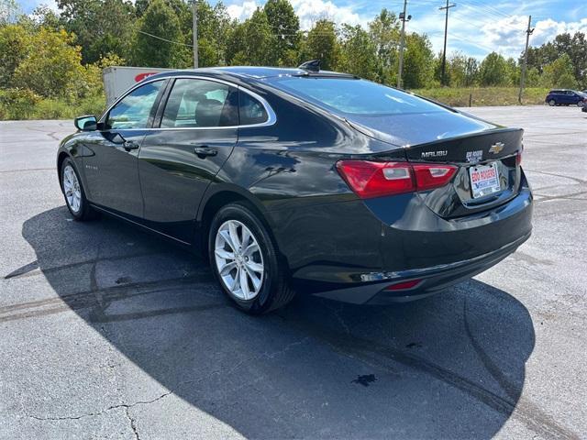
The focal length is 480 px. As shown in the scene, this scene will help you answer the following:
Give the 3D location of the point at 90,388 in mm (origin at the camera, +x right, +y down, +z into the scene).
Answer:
(-1099, 911, 2619)

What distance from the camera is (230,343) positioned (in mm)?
3066

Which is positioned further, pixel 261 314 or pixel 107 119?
pixel 107 119

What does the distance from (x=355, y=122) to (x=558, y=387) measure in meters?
1.85

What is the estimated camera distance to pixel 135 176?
13.9 ft

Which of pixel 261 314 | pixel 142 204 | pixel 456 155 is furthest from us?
pixel 142 204

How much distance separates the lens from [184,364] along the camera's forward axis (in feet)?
9.33

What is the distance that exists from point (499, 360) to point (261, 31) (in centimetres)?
5758

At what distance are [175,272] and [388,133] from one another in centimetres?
232

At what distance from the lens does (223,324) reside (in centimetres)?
331

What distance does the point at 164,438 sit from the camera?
225cm

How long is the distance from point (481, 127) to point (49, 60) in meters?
36.8

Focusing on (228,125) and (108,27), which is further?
(108,27)

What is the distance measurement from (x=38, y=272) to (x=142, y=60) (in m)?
53.4

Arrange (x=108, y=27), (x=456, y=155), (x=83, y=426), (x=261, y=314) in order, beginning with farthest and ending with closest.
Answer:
(x=108, y=27) → (x=261, y=314) → (x=456, y=155) → (x=83, y=426)

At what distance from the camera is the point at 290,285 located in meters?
3.08

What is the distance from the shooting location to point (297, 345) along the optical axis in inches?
121

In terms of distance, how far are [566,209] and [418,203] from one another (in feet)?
16.0

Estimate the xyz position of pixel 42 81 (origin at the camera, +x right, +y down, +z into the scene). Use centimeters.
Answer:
(-1709, -947, 3297)

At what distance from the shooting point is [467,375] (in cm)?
274

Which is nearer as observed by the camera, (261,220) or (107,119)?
(261,220)

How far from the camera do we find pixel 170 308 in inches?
139

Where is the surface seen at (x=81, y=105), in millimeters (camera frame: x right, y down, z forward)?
(-13011, -6997, 29656)
